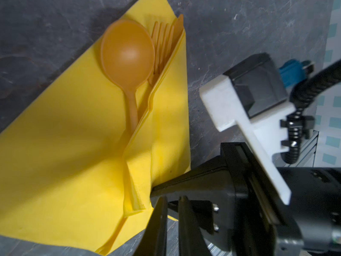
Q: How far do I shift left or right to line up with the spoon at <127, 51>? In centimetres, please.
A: left: 3.1 cm
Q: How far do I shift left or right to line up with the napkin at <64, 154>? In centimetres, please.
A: left: 7.7 cm
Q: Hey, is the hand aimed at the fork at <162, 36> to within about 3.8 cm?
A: no
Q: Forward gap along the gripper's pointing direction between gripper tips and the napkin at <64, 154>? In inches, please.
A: approx. 0.9 in
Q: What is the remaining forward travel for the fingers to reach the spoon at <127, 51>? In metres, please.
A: approx. 0.053 m
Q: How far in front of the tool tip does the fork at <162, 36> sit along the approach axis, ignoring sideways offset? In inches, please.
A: approx. 3.2 in
